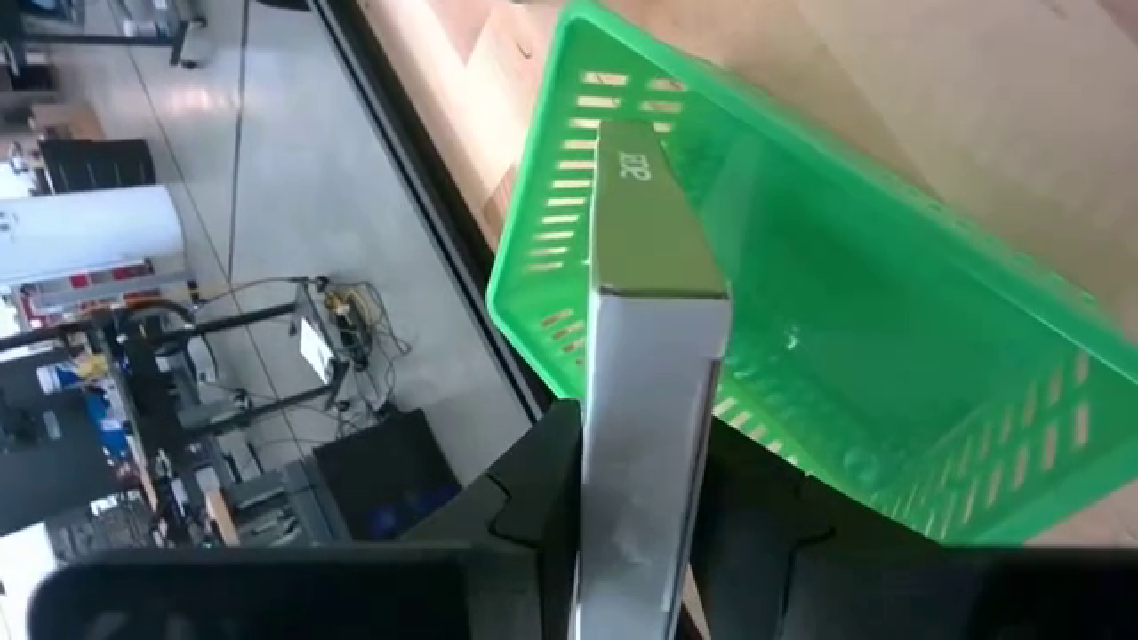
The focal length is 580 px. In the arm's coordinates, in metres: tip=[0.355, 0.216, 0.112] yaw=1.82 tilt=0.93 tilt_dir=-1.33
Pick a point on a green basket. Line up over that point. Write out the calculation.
Green basket: pixel (854, 358)
Going straight down, the gripper lands at: (887, 320)
Gap right in the picture ~ -0.009 m
Gap up in the picture ~ -0.014 m
Picture right, in the arm's axes = (cos(yaw), sin(yaw)) = (cos(1.82), sin(1.82)) = (-0.247, 0.969)
Picture up, in the arm's axes = (-sin(yaw), cos(yaw)) = (-0.969, -0.247)
Move = gap right * picture right + gap up * picture up = -0.009 * (-0.247, 0.969) + (-0.014) * (-0.969, -0.247) = (0.016, -0.005) m
Target = tip + move = (0.355, 0.216) + (0.016, -0.005) = (0.371, 0.211) m
Distance to move = sqrt(0.016**2 + (-0.005)**2) = 0.017 m
Already lined up (within 0.02 m)? 0.017 < 0.02, so yes
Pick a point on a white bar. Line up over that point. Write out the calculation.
White bar: pixel (649, 303)
Going straight down, the gripper lands at: (887, 320)
Gap right in the picture ~ 0.031 m (measured in the arm's xy plane; from this camera angle, the point appears left of the landing spot)
Gap up in the picture ~ 0.037 m
Picture right, in the arm's axes = (cos(yaw), sin(yaw)) = (cos(1.82), sin(1.82)) = (-0.247, 0.969)
Picture up, in the arm's axes = (-sin(yaw), cos(yaw)) = (-0.969, -0.247)
Move = gap right * picture right + gap up * picture up = 0.031 * (-0.247, 0.969) + 0.037 * (-0.969, -0.247) = (-0.044, 0.021) m
Target = tip + move = (0.355, 0.216) + (-0.044, 0.021) = (0.311, 0.237) m
Distance to move = sqrt((-0.044)**2 + 0.021**2) = 0.049 m
Already lined up (within 0.02 m)? 0.049 >= 0.02, so no
